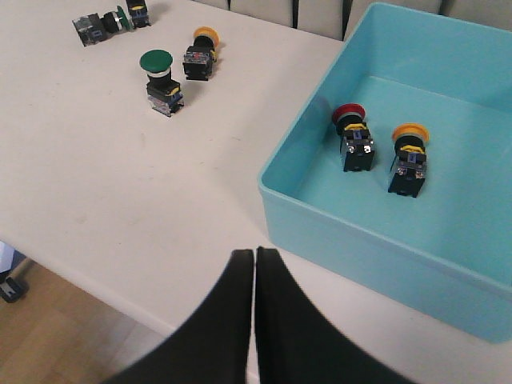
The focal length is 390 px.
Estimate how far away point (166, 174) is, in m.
0.467
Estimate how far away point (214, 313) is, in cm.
7.8
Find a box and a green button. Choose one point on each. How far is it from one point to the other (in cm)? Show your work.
Box: at (417, 55), depth: about 51.0 cm
Green button: at (155, 62), depth: about 47.3 cm
Difference across the image: about 32.8 cm
Depth difference = 51.0 - 47.3 = 3.7 cm
Straight-line distance = sqrt(difference across the image^2 + depth difference^2) = sqrt(32.8^2 + 3.7^2) = 33.0 cm
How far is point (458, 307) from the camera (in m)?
0.320
